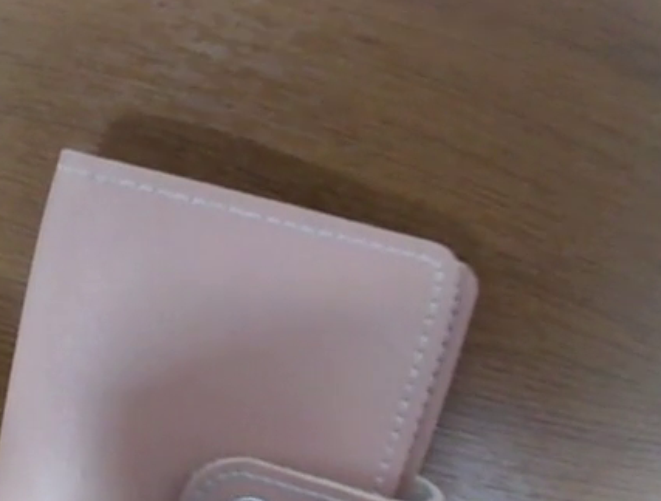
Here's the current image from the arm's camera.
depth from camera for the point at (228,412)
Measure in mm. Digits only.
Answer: 106
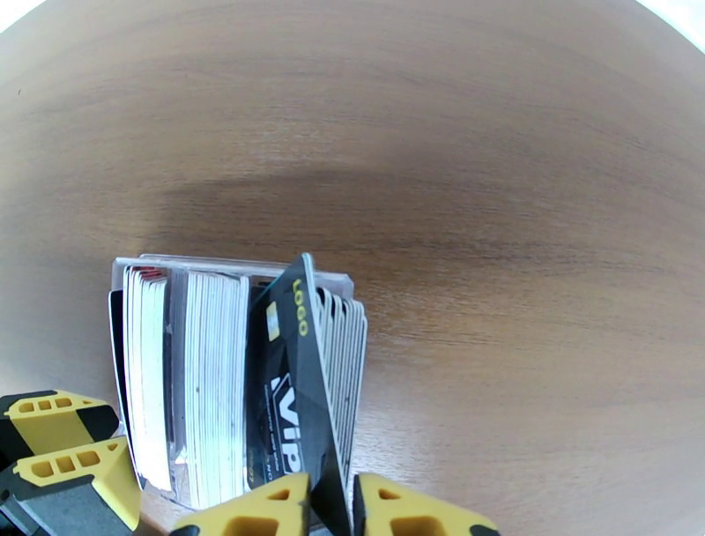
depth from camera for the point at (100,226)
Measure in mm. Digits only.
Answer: 175
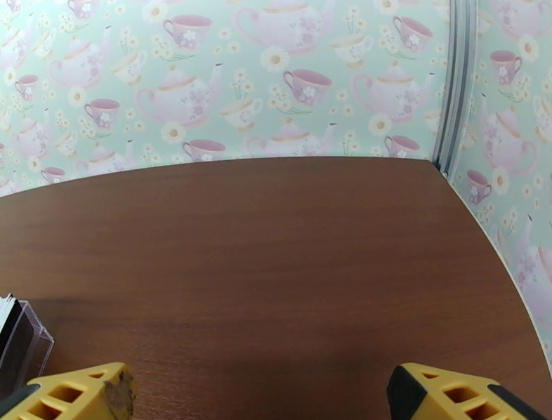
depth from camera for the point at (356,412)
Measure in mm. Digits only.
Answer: 150
